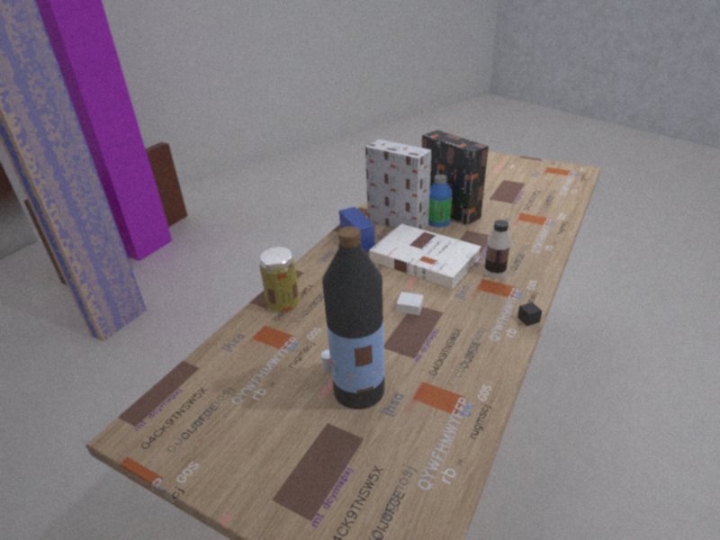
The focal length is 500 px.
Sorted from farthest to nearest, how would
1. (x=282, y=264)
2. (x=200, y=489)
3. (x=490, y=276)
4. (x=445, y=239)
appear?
(x=445, y=239) > (x=490, y=276) > (x=282, y=264) > (x=200, y=489)

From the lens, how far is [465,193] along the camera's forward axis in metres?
1.27

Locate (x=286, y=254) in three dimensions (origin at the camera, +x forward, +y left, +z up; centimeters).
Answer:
(100.4, 14.7, 3.2)

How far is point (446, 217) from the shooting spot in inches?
51.17

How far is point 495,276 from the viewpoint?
110.7 centimetres

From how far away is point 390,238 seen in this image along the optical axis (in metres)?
1.22

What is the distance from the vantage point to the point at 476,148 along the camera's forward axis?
1.22m

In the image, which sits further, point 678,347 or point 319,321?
point 678,347

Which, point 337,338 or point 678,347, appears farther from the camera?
point 678,347

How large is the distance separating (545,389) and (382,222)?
0.91 meters

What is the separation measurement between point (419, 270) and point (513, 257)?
9.36 inches

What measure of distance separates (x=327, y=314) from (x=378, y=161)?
2.002 feet

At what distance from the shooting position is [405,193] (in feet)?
4.07

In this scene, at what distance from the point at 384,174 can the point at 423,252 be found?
0.24 m

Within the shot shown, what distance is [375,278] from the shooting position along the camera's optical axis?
0.71m

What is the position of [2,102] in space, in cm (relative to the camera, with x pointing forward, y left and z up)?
(153.4, 109.7, 51.5)

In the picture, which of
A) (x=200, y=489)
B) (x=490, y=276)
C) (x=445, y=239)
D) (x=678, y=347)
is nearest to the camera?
(x=200, y=489)

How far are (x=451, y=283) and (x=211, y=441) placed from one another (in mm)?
575

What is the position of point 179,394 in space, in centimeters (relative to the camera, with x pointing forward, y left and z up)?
(86.7, 31.3, -21.6)

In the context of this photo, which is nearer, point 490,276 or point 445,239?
point 490,276

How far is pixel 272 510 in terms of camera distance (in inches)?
26.97

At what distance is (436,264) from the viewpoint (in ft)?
3.66

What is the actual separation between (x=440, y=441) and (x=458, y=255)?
489 millimetres
